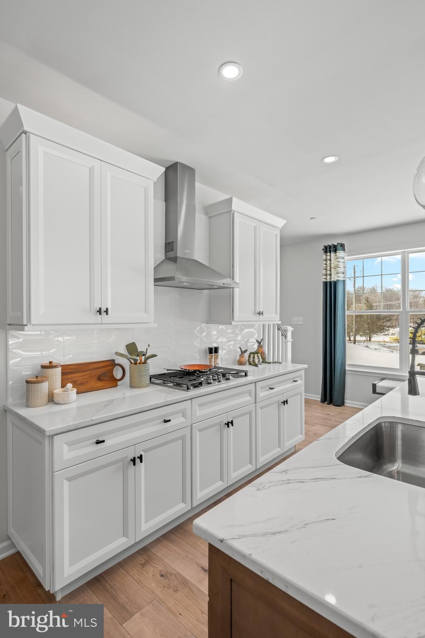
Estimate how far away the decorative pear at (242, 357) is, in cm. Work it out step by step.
Edges: (244, 349), (241, 365)
Actual size ≈ 18.9 cm
Size in pixels = √((244 - 241)² + (365 - 349)²) = 16 px
Focal length ≈ 300 px
Distance = focal length · actual size / size in pixels = 300 · 18.9 / 16 = 354.4 cm
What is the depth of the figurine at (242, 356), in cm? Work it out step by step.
Edges: (241, 347), (239, 365)
Actual size ≈ 20.4 cm
Size in pixels = √((241 - 239)² + (365 - 347)²) = 18 px
Distance = focal length · actual size / size in pixels = 300 · 20.4 / 18 = 340.0 cm
